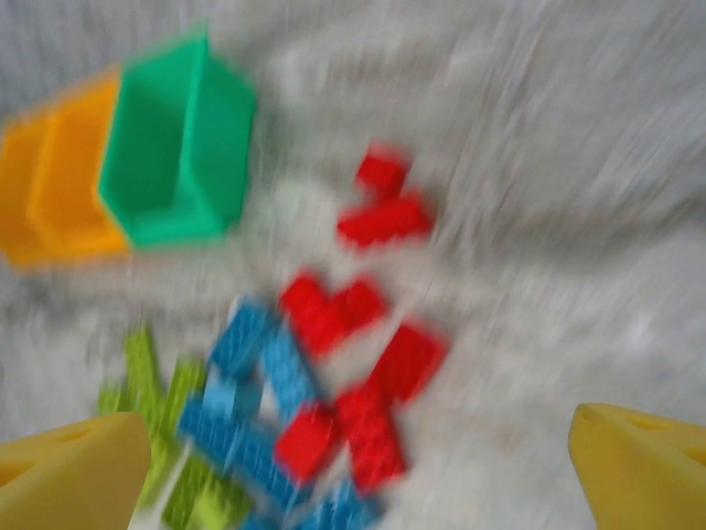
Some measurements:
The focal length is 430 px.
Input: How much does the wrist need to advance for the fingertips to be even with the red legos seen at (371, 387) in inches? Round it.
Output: 6 inches from the fingertips.
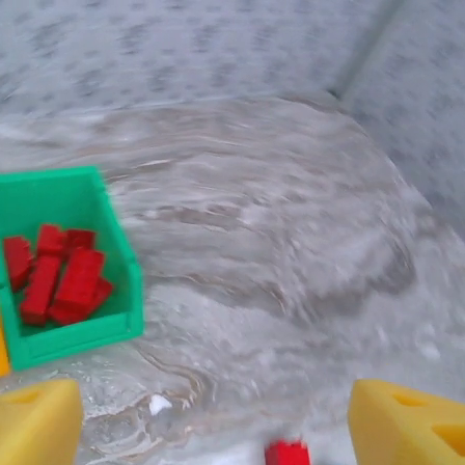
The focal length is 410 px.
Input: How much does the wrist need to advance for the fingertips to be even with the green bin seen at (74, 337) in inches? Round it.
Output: 9 inches from the fingertips.
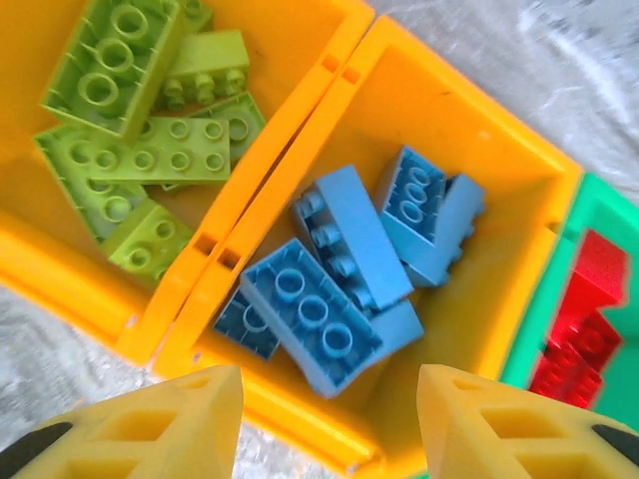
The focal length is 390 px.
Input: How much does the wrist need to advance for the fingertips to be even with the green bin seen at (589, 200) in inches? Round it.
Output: 4 inches from the fingertips.
